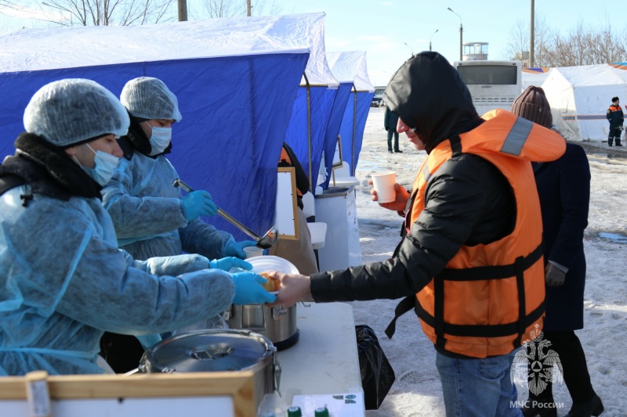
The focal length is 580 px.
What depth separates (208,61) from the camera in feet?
14.7

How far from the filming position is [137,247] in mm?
2779

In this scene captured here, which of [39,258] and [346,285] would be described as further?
[346,285]

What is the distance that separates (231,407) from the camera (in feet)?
3.57

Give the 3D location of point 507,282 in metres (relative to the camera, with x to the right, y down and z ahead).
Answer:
(0.67, 0.25, 2.00)

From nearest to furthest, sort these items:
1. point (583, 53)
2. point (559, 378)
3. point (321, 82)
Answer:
point (559, 378) < point (321, 82) < point (583, 53)

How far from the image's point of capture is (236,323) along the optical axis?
2.35m

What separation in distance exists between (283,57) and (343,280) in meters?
2.74

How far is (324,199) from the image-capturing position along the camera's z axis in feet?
21.2

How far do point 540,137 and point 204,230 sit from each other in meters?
1.74

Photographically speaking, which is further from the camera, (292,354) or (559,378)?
(559,378)

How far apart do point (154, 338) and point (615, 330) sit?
406 cm

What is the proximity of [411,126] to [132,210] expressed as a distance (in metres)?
1.29

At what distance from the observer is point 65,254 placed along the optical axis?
1.50 meters

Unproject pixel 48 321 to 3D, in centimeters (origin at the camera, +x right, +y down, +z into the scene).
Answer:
(-73, 31, 160)

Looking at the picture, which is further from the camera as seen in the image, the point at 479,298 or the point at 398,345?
the point at 398,345

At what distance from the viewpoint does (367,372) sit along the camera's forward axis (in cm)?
319

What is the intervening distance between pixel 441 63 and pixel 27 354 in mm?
1604

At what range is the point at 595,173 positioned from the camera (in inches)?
536

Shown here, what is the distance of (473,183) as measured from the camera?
1.92 meters

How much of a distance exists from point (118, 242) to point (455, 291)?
5.15 ft

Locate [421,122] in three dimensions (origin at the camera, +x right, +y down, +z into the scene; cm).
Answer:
(39, -31, 209)

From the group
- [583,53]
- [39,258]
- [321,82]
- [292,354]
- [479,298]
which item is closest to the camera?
[39,258]
